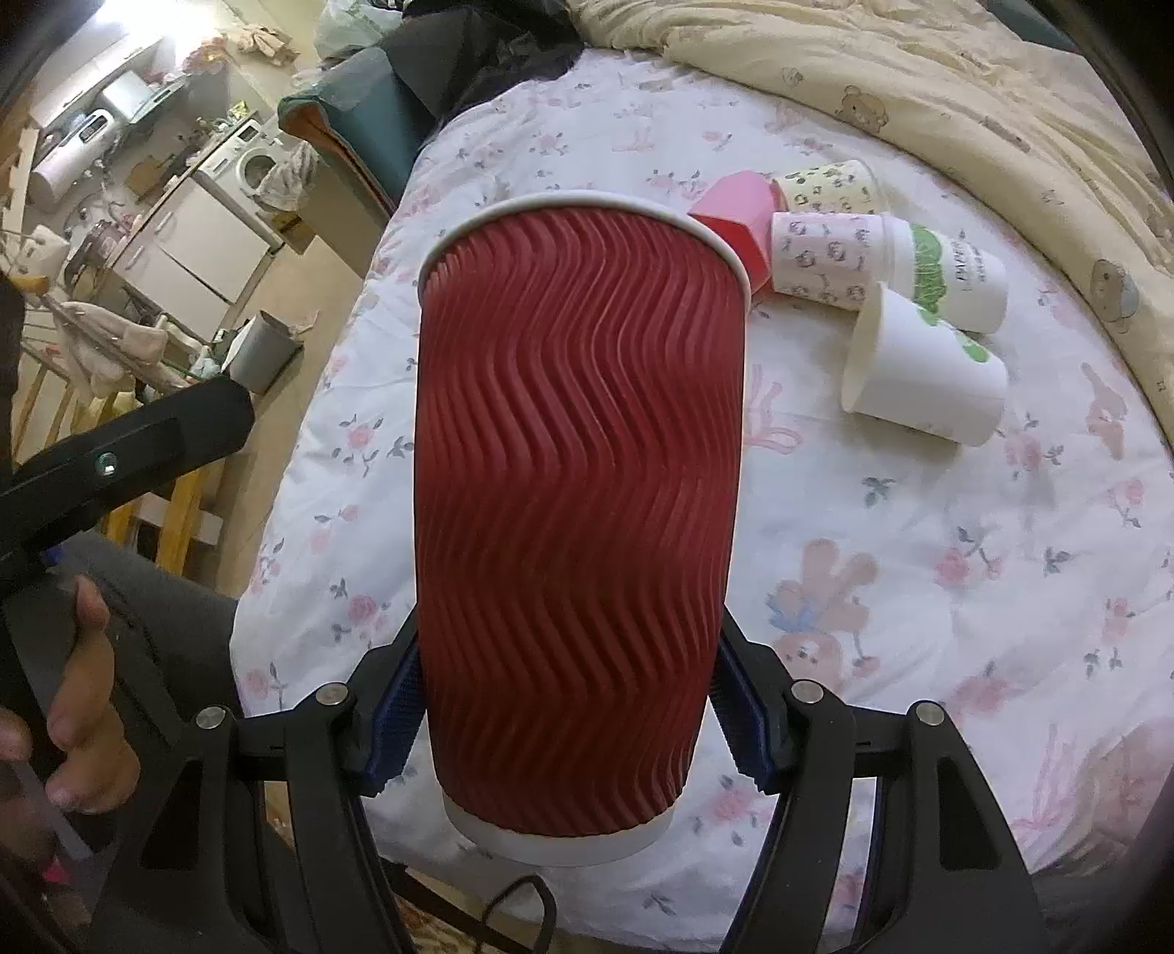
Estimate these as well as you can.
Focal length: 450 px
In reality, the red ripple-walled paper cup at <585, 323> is 6.1 centimeters wide.
